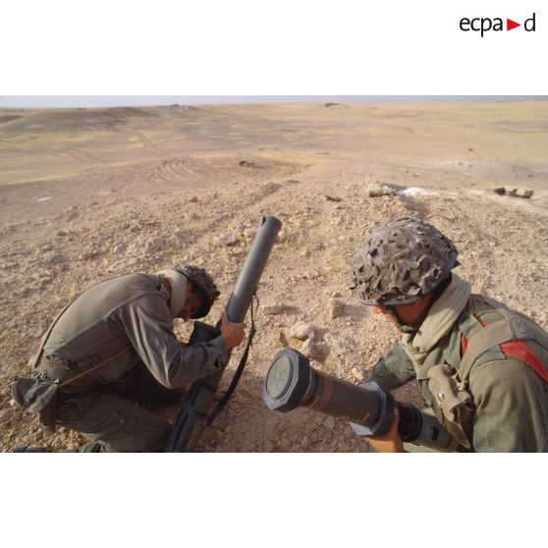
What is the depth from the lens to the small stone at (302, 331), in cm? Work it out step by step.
Edge pixels: (289, 330), (315, 330)
Real size parallel to the image plane: about 25.5 cm
Size in pixels = 315 - 289 = 26 px
Focal length: about 390 px
Depth = focal length * real size / size in pixels = 390 * 25.5 / 26 = 382.5 cm
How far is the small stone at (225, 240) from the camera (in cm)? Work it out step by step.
Edge pixels: (213, 242), (237, 238)
Real size parallel to the image plane: about 34.0 cm
Size in pixels = sqrt((237 - 213)^2 + (242 - 238)^2) = 24 px
Depth = focal length * real size / size in pixels = 390 * 34.0 / 24 = 552.5 cm
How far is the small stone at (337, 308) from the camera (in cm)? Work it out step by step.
Edge pixels: (335, 298), (335, 318)
Real size parallel to the image plane: about 22.0 cm
Size in pixels = 318 - 298 = 20 px
Depth = focal length * real size / size in pixels = 390 * 22.0 / 20 = 429.0 cm
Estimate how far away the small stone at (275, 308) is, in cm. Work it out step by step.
Edge pixels: (263, 308), (284, 308)
Real size parallel to the image plane: about 22.8 cm
Size in pixels = 284 - 263 = 21 px
Depth = focal length * real size / size in pixels = 390 * 22.8 / 21 = 423.4 cm
